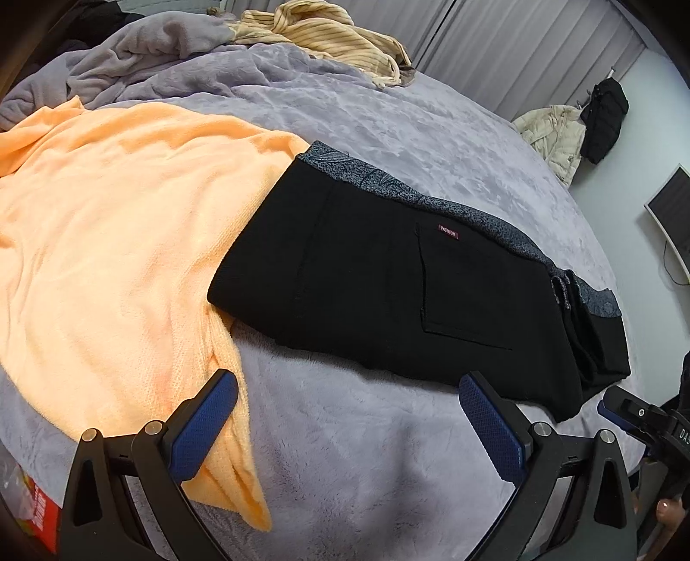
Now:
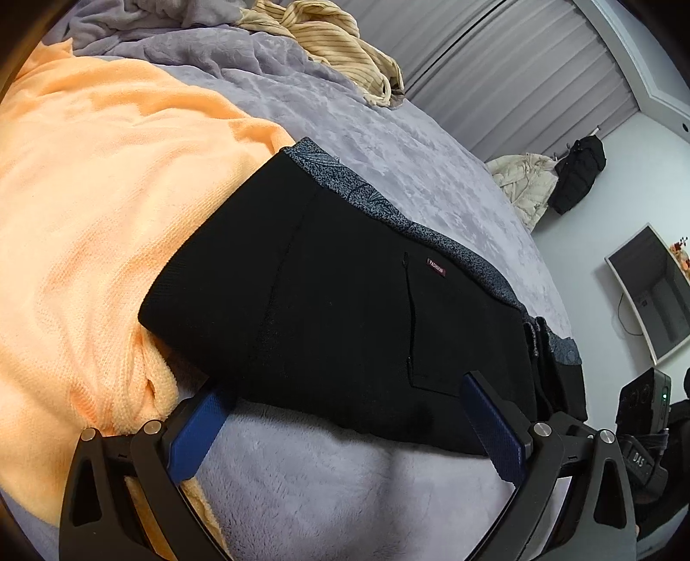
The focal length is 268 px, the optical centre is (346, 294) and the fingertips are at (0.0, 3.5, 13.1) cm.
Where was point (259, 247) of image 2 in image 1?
[288, 237]
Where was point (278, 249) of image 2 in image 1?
[303, 236]
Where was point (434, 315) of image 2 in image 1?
[446, 273]
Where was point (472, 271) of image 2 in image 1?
[487, 231]
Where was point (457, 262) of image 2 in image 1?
[471, 224]
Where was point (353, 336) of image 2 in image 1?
[370, 294]
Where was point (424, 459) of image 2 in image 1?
[446, 398]
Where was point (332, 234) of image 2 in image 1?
[347, 218]
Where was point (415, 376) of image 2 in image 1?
[428, 323]
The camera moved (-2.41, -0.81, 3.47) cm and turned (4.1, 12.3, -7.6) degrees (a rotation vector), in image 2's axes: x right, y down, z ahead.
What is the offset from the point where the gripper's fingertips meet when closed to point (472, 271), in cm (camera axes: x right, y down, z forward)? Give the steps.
In image 1: (487, 231)
Lens distortion: too large to triangulate
Estimated depth ~ 23.8 cm
Right of the camera ~ 12.2 cm
Down from the camera ~ -2.3 cm
Offset = (right, down, depth) - fingertips = (12.2, -2.3, 23.8) - (0.0, 3.5, 13.1) = (12.2, -5.8, 10.7) cm
Would the fingertips close on that exact spot? no
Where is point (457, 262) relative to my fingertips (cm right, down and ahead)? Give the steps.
In image 1: (471, 224)
Lens distortion: too large to triangulate
Estimated depth ~ 22.9 cm
Right of the camera ~ 10.2 cm
Down from the camera ~ -3.0 cm
Offset = (right, down, depth) - fingertips = (10.2, -3.0, 22.9) - (0.0, 3.5, 13.1) = (10.2, -6.5, 9.8) cm
Would the fingertips close on that exact spot? no
